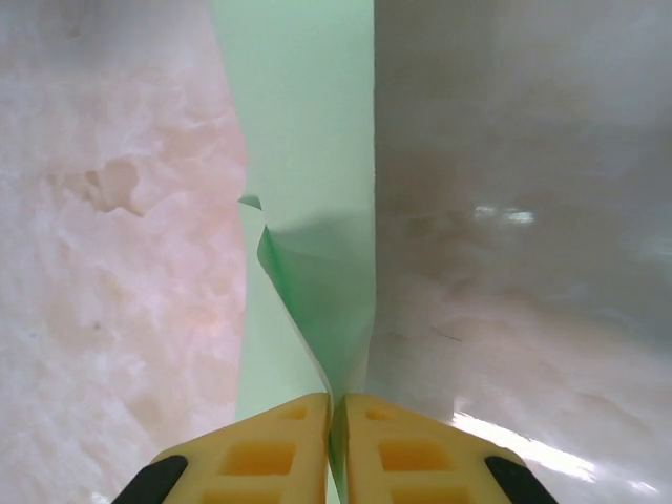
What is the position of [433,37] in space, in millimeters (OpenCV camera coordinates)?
(29, -66, 122)

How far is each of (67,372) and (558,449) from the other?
252mm

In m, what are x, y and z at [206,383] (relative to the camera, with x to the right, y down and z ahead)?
(-0.059, 0.057, 0.185)

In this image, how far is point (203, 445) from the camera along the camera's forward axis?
0.067 meters

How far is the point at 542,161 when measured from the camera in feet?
0.373

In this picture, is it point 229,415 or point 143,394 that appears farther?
point 143,394

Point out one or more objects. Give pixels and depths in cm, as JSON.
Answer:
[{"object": "paper", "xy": [305, 126], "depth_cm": 14.0}]

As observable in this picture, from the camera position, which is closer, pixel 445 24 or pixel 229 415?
pixel 445 24

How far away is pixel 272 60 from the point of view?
0.145 metres

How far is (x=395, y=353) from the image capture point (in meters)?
0.141

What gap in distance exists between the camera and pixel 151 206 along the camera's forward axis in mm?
187

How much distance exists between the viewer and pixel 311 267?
139 millimetres

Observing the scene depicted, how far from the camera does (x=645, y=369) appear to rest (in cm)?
10.9

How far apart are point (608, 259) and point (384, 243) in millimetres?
64

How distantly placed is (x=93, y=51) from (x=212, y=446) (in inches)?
7.93

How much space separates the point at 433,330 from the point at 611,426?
0.055 m

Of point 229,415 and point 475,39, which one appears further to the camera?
point 229,415

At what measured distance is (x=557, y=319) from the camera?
0.117 meters
